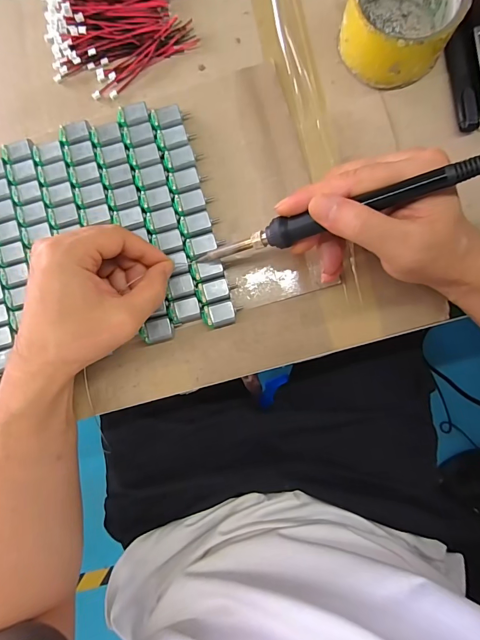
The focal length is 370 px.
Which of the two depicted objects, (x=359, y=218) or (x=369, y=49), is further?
(x=369, y=49)

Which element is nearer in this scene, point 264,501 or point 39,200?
point 39,200

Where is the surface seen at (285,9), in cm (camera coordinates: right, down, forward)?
(4.0, -27.7, 33.0)

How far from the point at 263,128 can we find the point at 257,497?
1.227 feet

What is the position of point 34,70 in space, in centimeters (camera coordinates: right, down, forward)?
(-19.2, -23.2, 33.4)

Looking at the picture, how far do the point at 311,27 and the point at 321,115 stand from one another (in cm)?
8.2

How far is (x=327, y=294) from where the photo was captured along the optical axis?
318 millimetres

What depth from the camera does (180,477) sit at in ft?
1.43

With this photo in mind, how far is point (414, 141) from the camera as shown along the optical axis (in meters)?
0.32

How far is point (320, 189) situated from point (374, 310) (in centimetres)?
12.2

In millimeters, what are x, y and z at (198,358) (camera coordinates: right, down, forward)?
(-36, 33, 318)

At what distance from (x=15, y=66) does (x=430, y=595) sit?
0.56 meters

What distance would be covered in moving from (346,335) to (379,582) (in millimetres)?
197

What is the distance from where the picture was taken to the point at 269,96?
12.79 inches

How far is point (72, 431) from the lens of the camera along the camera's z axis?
0.977ft

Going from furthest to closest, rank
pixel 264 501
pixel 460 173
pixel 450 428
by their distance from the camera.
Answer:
pixel 450 428
pixel 264 501
pixel 460 173

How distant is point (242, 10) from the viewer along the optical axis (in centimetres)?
33.0

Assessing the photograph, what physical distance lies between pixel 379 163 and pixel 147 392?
247mm

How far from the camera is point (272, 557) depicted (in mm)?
349

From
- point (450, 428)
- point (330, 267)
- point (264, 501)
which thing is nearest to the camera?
point (330, 267)

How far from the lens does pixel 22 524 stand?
0.27 m

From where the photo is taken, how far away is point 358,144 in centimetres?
32.3

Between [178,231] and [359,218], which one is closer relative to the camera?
[359,218]
